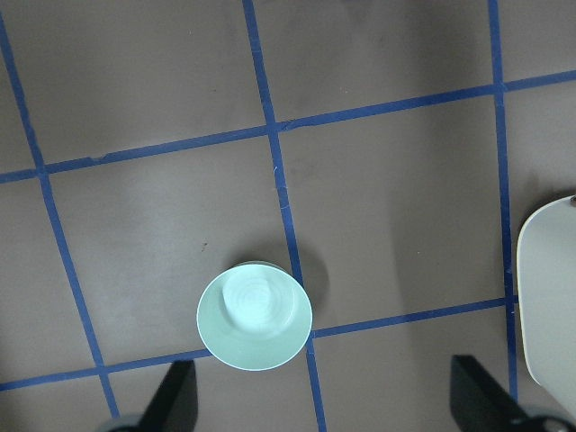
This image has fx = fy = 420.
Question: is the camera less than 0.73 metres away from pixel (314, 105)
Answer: Yep

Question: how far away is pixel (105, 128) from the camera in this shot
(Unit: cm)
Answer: 42.4 centimetres

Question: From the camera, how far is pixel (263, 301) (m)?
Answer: 0.470 metres

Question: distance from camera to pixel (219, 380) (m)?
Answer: 0.492 metres

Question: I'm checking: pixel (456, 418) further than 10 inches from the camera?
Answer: Nope

